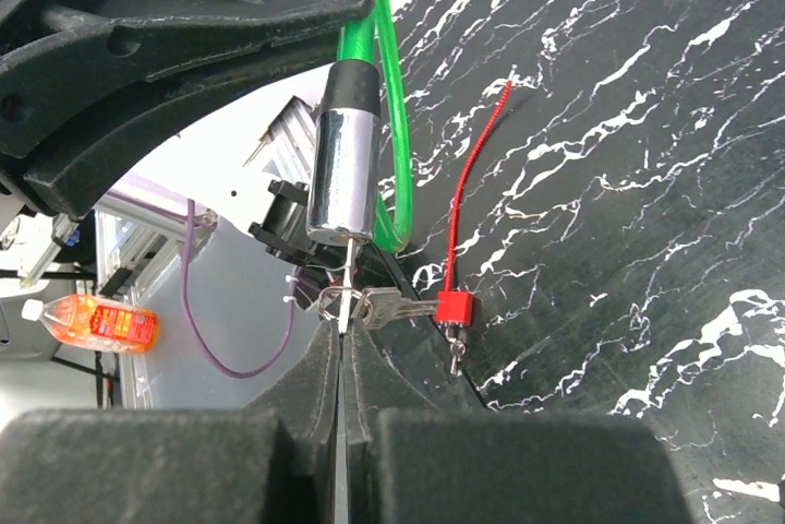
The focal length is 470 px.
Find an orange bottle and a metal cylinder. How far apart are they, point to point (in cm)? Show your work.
Orange bottle: pixel (92, 322), depth ~ 75.1 cm
Metal cylinder: pixel (342, 191), depth ~ 13.5 cm
Gap across the image ~ 42.3 cm
Depth gap = 75.1 - 13.5 = 61.6 cm
Straight-line distance = sqrt(gap across the image**2 + depth gap**2) = sqrt(42.3**2 + 61.6**2) = 74.7 cm
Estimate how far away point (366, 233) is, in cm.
13.6
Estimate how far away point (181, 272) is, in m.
0.849
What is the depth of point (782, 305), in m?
0.316
